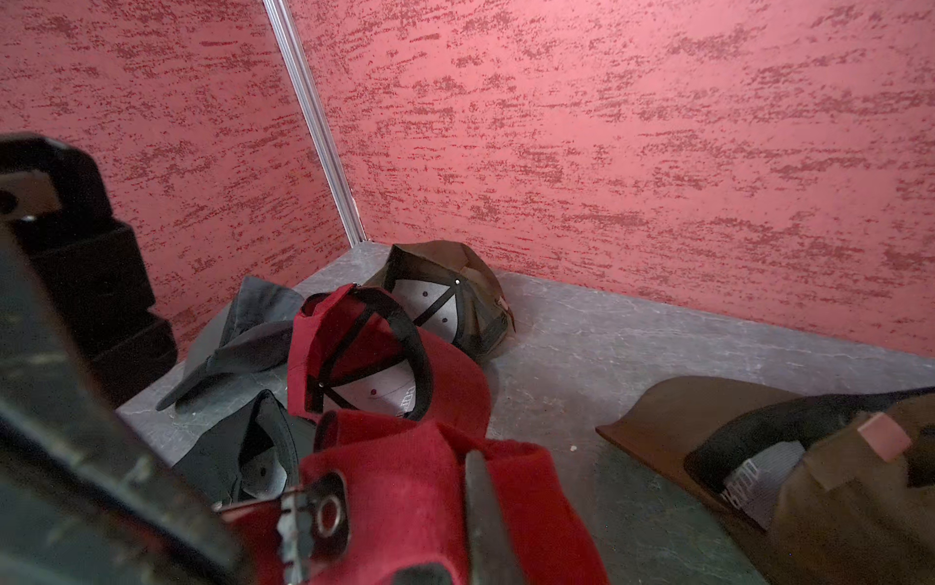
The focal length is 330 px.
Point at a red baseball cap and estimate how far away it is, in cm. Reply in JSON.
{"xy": [365, 362], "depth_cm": 47.6}
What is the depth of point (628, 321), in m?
0.50
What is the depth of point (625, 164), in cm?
44.8
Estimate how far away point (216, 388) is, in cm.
52.7
